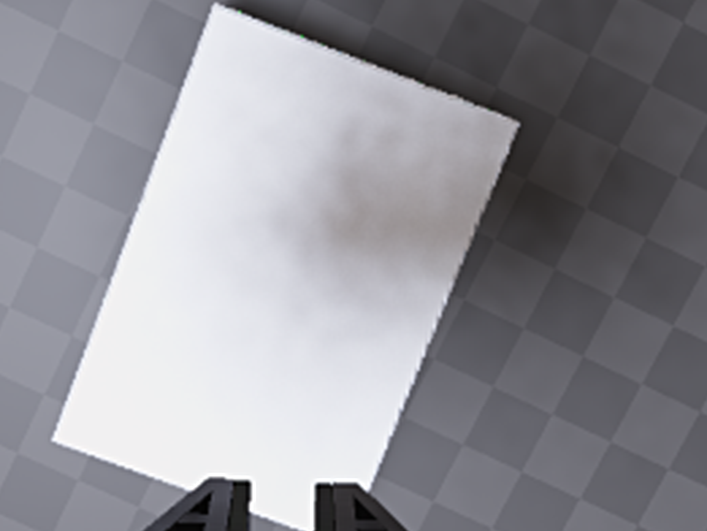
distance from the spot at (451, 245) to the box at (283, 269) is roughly four centimetres
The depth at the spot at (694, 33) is twenty-eight centimetres.
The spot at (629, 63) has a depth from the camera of twenty-eight centimetres.
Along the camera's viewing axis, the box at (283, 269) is twenty-six centimetres out.
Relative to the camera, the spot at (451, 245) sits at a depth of twenty-seven centimetres.
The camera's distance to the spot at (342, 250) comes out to twenty-six centimetres.
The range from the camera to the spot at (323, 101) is twenty-six centimetres.
